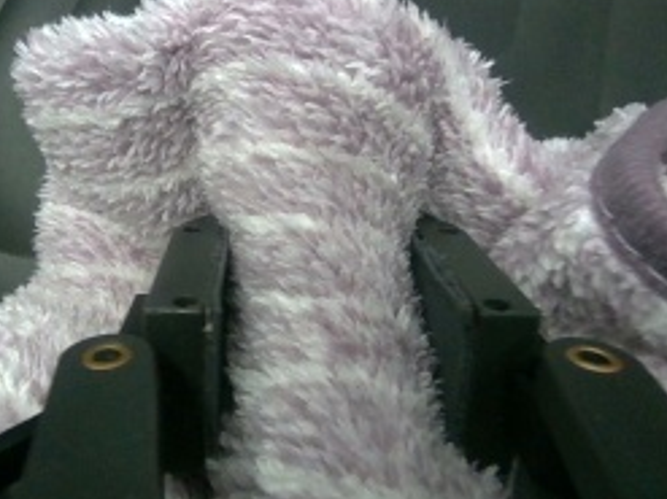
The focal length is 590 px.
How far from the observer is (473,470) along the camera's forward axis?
3.26 inches

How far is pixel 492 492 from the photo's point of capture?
0.082 metres

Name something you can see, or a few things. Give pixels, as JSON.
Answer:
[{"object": "fluffy cloth", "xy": [319, 225]}]

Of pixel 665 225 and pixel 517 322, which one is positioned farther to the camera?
pixel 665 225

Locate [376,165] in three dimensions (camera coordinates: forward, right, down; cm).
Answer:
(9.2, 0.6, -1.3)

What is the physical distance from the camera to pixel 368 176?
0.091 meters

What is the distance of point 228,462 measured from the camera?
3.15 inches

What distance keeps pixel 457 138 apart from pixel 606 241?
0.032m

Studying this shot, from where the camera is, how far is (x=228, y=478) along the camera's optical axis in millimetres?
79

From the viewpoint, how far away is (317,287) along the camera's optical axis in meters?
0.085

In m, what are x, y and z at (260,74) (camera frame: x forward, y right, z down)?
(0.085, -0.011, -0.026)

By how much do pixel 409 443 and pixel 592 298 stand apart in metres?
0.046

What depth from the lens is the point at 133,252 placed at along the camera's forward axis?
0.329ft

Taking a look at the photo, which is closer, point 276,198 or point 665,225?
point 276,198

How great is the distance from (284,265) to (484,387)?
0.031m

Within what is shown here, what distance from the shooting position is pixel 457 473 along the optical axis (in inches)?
3.25
